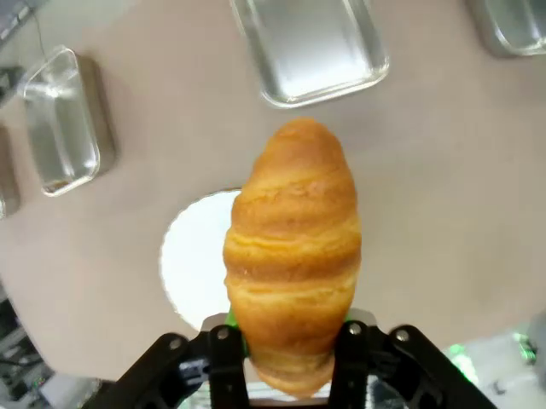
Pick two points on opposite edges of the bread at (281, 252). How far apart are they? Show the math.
Actual size ≈ 5.1 cm
Edge pixels: (225, 241), (358, 269)
Size in the image = √((358 - 225)² + (269 - 241)²) = 136 px
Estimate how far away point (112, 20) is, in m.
0.327
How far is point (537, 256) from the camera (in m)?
0.320
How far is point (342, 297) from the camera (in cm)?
10.8
